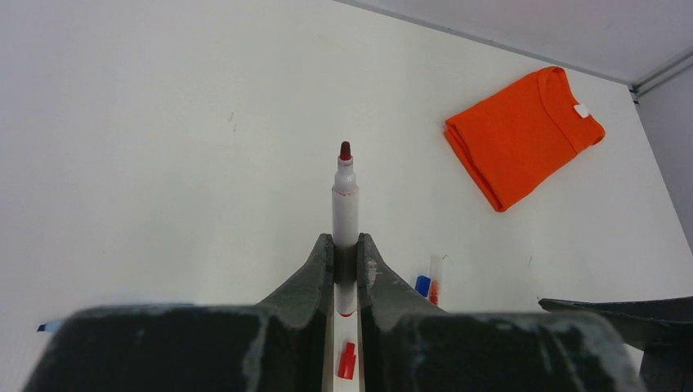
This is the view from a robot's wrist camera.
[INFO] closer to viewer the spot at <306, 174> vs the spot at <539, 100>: The spot at <306, 174>.
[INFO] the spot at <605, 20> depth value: 623mm.
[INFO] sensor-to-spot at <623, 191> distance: 603mm.
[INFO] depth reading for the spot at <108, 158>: 352mm.
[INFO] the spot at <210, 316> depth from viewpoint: 36mm.
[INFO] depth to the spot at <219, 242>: 358mm.
